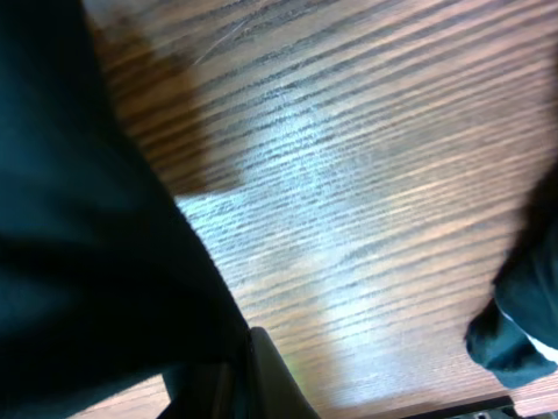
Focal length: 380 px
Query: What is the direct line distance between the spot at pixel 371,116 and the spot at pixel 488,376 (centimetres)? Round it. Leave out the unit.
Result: 22
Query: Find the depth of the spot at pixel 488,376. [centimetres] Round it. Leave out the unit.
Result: 25
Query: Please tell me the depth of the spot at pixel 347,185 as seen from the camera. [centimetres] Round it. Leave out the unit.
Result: 12
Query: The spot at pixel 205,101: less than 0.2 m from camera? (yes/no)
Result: yes
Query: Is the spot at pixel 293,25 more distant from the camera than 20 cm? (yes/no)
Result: no
